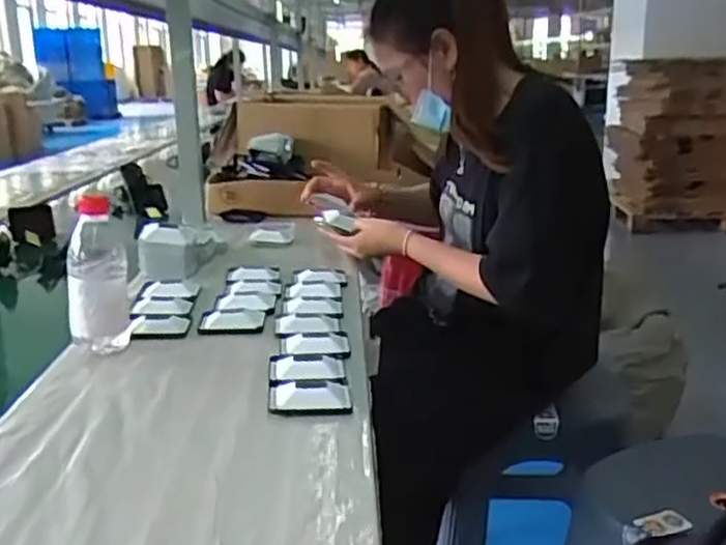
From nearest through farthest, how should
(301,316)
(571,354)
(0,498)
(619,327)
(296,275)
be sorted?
(0,498), (301,316), (296,275), (571,354), (619,327)

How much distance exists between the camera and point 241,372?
794 millimetres

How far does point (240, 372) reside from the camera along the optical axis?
2.607 feet

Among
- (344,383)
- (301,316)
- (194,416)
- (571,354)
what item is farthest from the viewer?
(571,354)

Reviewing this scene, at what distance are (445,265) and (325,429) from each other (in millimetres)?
559

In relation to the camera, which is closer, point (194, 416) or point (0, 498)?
point (0, 498)

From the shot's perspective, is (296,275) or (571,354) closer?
(296,275)

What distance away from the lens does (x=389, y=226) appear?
1206mm

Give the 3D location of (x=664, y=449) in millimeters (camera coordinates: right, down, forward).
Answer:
(457, 268, 1127)

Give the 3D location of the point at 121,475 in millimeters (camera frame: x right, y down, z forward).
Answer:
(-196, 165, 606)

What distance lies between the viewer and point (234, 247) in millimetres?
1340

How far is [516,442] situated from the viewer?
1.293 metres

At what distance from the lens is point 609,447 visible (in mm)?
1316

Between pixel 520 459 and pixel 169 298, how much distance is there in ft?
2.248

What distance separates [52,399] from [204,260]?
0.500m

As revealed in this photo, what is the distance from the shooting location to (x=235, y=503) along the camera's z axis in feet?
1.863

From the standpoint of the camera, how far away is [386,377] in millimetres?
1230

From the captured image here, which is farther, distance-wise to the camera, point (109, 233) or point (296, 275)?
point (109, 233)

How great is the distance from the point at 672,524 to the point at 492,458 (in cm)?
36.0

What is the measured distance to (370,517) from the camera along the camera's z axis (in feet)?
1.809

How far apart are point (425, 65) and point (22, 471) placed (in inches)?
33.08

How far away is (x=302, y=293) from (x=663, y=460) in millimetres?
597

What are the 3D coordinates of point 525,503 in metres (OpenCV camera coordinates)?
(0.375, 0.531, 1.716)
